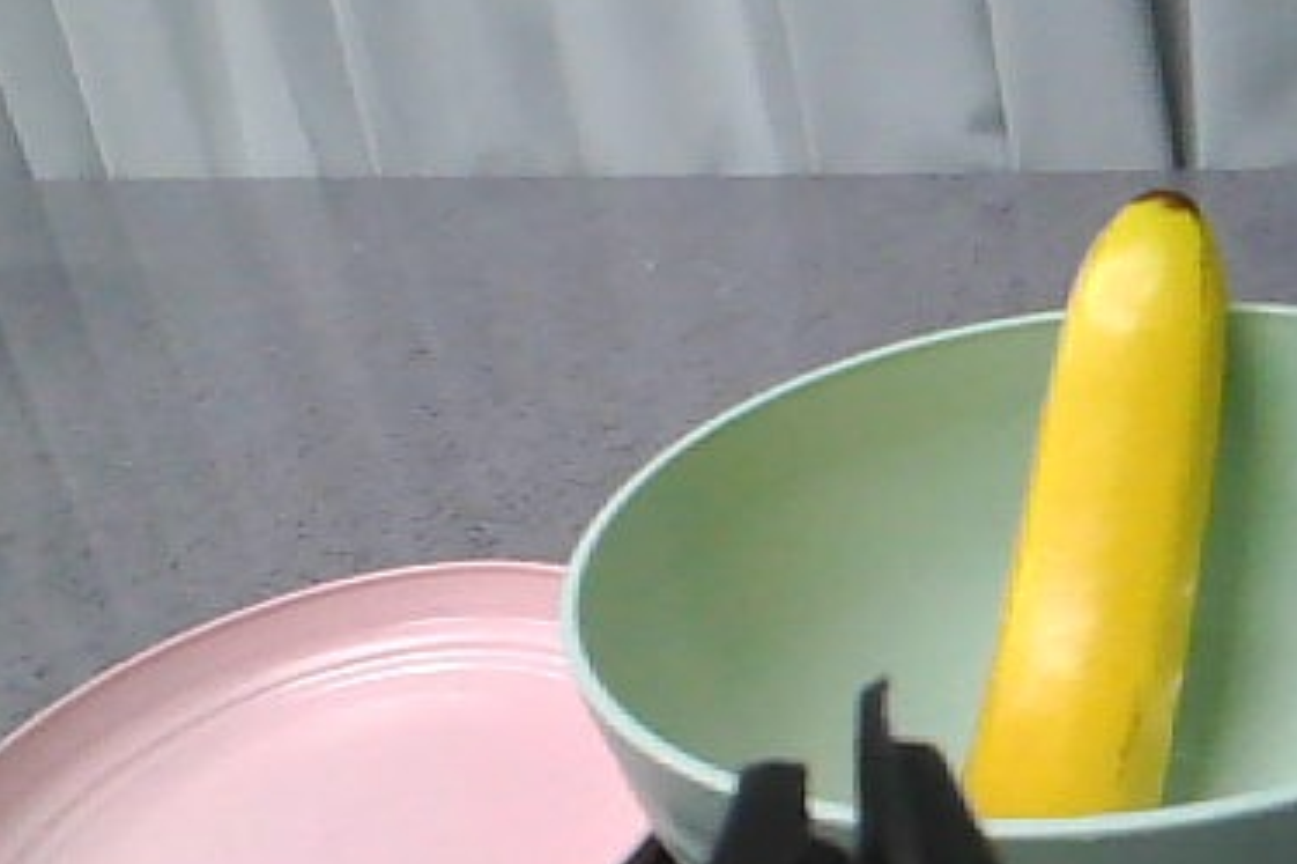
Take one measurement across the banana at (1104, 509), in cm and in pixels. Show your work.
Physical size ≈ 4.0 cm
Opposite edges: (1027, 493), (1207, 532)
Apparent size = √((1207 − 1027)² + (532 − 493)²) = 184 px
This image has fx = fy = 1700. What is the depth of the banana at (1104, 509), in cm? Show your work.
Distance = focal length × physical size ÷ apparent size = 1700 × 4.0 ÷ 184 = 37.0 cm
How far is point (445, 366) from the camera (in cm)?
75.1
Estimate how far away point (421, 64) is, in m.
1.02
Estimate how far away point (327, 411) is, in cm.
72.2
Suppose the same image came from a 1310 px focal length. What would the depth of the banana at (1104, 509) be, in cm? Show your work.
Distance = focal length × physical size ÷ apparent size = 1310 × 4.0 ÷ 184 = 28.5 cm
